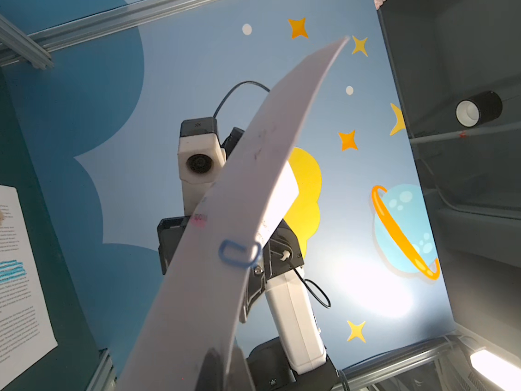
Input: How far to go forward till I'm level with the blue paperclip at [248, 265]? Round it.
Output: around 2 cm
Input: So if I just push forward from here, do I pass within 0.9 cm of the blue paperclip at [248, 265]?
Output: no
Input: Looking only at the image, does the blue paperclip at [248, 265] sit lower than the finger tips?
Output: no
